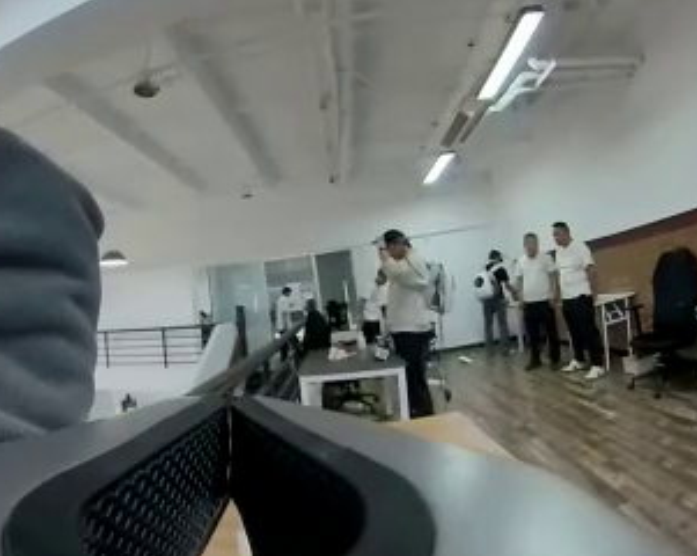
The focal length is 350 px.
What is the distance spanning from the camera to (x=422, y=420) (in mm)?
1470

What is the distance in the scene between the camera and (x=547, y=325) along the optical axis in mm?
4798

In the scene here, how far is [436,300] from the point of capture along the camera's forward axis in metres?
2.84

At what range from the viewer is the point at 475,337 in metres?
6.07

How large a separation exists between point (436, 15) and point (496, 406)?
3.68 m

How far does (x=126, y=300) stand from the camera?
5399 mm

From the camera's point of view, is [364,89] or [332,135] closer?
[364,89]

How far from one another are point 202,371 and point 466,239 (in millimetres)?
4667

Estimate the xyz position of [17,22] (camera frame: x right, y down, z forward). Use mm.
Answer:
(-985, -805, 581)

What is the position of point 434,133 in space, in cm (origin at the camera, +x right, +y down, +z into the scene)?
(137.7, -212.5, 519.6)

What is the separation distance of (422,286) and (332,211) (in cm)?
330.7

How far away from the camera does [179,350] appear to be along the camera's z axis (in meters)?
5.75

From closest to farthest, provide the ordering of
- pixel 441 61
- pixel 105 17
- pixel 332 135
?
pixel 105 17 → pixel 441 61 → pixel 332 135

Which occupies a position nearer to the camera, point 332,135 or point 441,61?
point 441,61

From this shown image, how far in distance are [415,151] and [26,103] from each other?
5.60 m

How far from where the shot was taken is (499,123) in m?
4.72

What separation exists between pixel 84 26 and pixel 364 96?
3636 millimetres

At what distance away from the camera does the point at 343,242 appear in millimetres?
5776

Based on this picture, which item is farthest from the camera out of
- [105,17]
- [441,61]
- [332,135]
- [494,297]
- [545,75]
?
[494,297]

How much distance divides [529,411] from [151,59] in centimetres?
474.0

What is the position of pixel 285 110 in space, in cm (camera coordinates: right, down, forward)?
(-66.7, -200.8, 386.4)

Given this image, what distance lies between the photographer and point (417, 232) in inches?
234.91

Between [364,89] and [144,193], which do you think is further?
[144,193]
